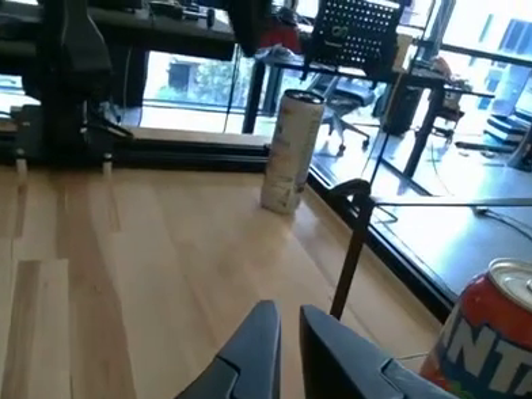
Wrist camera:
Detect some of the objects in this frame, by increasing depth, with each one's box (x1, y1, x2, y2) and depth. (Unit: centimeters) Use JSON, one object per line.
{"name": "white beverage can", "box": [261, 90, 324, 214], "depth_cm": 54.3}
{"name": "black perforated panel", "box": [311, 0, 403, 71], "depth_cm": 232.1}
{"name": "black office chair", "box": [304, 0, 410, 153], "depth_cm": 234.5}
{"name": "black office chair", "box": [308, 75, 376, 156], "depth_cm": 365.8}

